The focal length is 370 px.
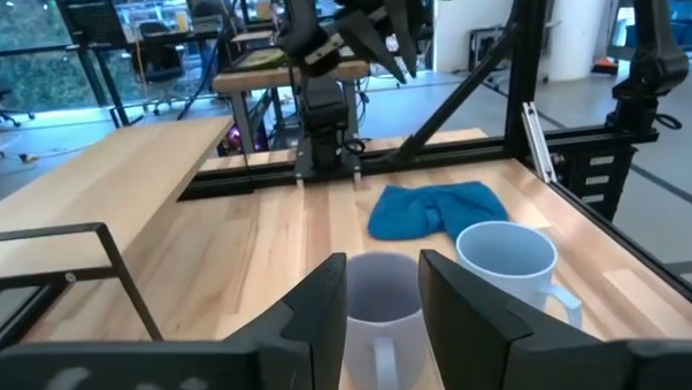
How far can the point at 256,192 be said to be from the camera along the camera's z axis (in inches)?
27.27

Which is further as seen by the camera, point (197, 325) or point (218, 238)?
point (218, 238)

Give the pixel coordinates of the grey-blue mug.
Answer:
(383,296)

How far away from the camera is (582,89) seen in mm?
3854

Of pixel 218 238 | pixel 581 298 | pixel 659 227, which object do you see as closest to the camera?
pixel 581 298

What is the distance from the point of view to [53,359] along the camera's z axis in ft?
0.115

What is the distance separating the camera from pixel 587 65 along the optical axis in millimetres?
4068

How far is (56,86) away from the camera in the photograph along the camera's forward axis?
3639 millimetres

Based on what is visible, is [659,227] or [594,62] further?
[594,62]

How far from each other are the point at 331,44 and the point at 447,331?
355mm

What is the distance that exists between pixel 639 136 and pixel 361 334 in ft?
2.458

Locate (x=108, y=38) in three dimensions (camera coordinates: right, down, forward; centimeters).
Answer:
(-199.3, -131.0, 312.6)

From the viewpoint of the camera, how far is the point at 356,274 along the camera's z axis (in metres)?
0.335

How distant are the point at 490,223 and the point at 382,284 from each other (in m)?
0.126

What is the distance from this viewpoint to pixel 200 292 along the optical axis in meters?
0.459

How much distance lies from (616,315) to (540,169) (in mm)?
318

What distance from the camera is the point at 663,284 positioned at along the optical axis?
399 millimetres

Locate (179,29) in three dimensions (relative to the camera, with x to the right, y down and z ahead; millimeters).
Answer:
(-1434, -1426, 3224)
